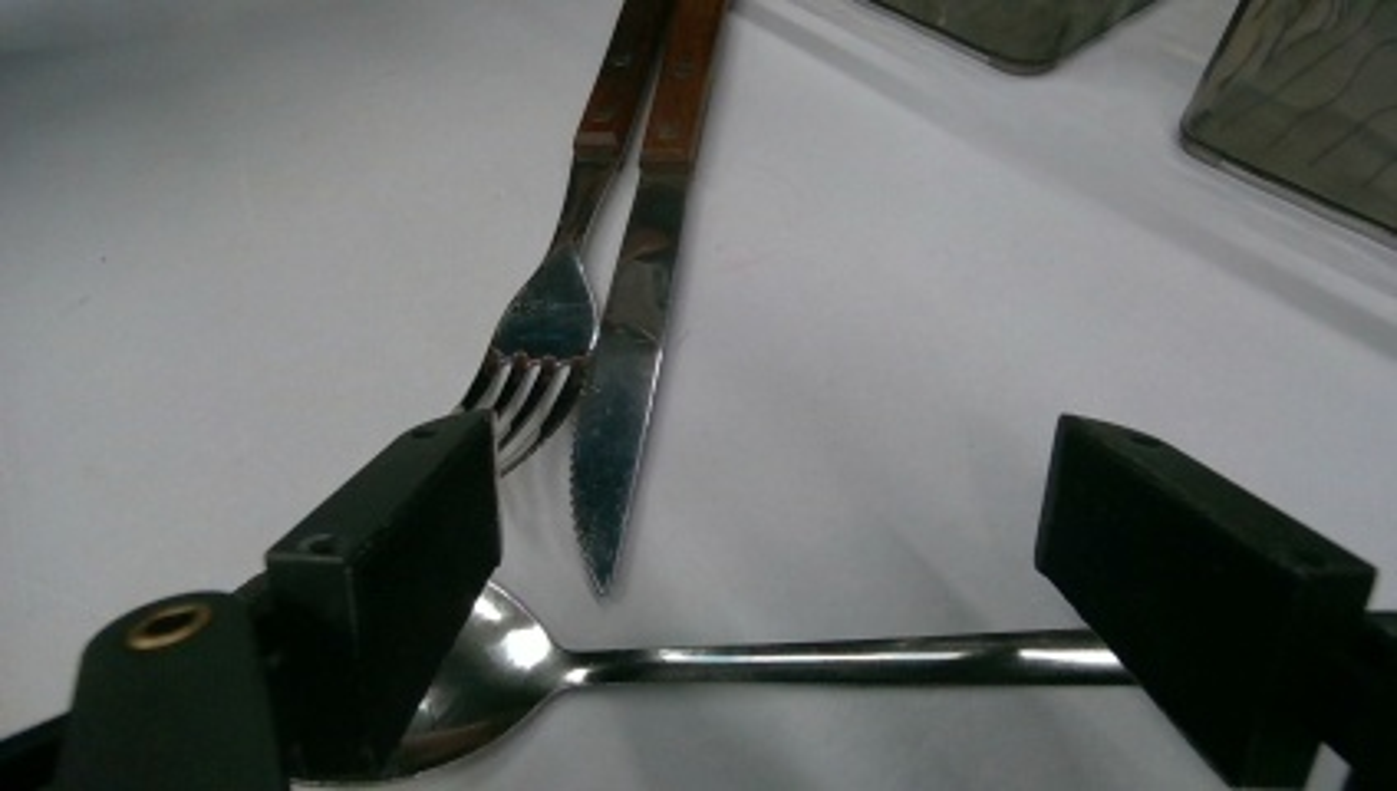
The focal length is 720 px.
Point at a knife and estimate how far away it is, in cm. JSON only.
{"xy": [624, 374], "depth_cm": 14.5}
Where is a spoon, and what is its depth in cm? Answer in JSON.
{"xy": [505, 667], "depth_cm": 11.6}
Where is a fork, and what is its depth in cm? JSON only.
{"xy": [525, 387], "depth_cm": 14.7}
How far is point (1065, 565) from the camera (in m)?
0.086
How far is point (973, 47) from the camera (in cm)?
20.3
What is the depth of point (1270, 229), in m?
0.157
